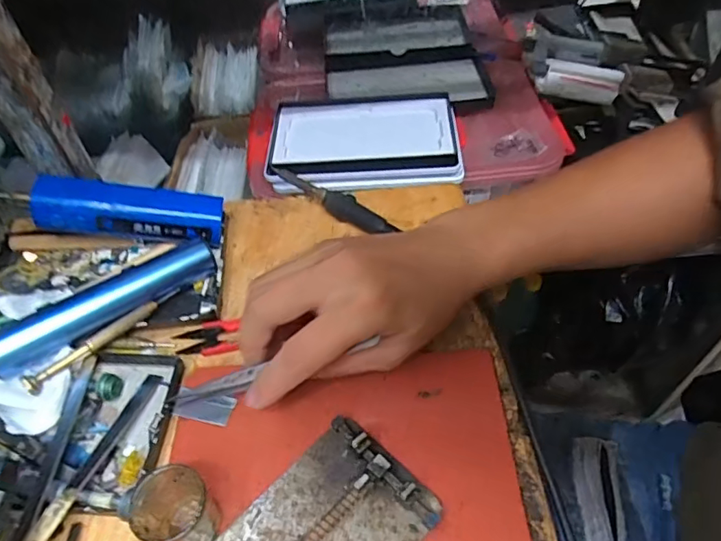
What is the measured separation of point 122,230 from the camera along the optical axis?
1.288 ft

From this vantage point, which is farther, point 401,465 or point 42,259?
point 42,259

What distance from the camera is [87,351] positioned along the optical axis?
1.140 ft

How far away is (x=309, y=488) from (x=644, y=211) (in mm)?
280

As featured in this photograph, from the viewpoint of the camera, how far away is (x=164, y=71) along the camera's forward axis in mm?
745

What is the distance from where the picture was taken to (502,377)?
1.137ft

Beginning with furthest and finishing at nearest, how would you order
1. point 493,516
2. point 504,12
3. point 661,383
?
point 661,383, point 504,12, point 493,516

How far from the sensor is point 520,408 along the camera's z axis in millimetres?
332

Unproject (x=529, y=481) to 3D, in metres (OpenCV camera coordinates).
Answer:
(0.097, 0.122, 0.305)

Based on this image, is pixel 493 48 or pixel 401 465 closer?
pixel 401 465

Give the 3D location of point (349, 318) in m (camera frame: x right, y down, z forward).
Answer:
(-0.006, 0.025, 0.277)

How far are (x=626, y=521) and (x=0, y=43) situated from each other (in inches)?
21.83

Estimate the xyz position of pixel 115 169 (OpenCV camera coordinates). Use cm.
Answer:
(-27.3, -11.2, 58.8)

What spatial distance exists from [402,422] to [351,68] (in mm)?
440

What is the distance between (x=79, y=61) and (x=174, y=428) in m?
0.670

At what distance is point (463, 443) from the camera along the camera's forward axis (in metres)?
0.316

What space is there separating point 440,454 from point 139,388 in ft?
0.657

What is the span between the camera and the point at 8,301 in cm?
37.1

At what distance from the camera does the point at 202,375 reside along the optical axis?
35.7 cm

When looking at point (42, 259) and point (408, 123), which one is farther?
point (408, 123)

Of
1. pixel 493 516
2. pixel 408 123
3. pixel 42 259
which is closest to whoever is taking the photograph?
pixel 493 516

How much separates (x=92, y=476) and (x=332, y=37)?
55.5 cm

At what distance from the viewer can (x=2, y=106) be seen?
0.342m
